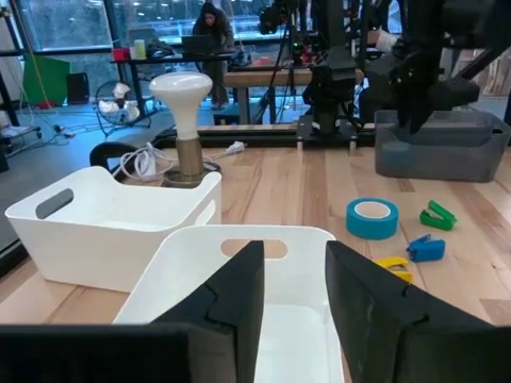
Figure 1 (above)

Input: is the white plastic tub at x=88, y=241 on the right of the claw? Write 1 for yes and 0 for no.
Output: 0
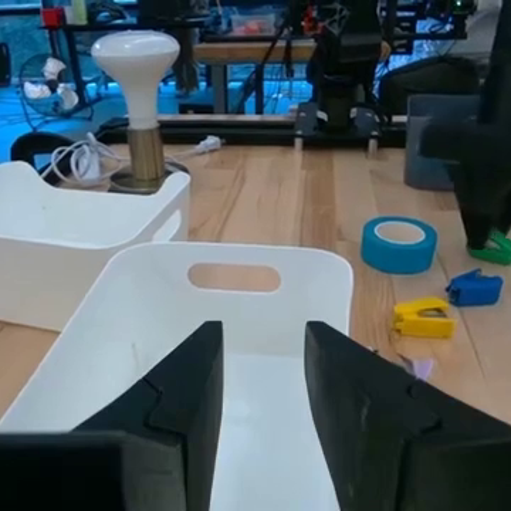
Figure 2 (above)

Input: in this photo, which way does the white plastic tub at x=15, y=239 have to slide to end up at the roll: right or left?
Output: right
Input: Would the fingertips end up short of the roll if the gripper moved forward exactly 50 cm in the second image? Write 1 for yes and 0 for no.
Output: 0
